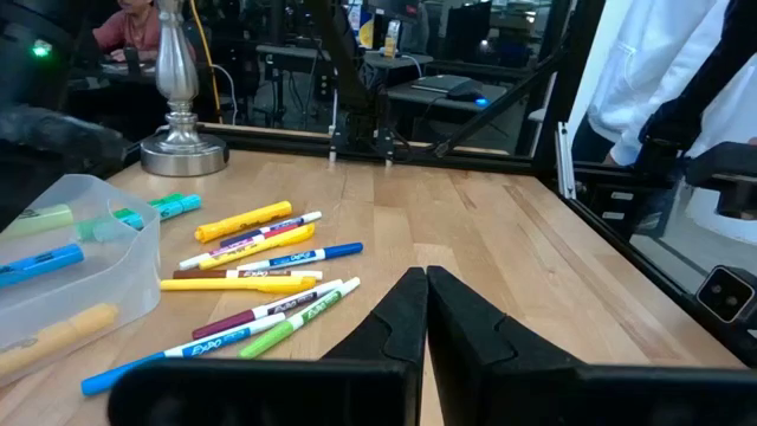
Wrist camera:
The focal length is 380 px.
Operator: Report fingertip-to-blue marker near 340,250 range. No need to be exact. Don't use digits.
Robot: Thirty-two centimetres.
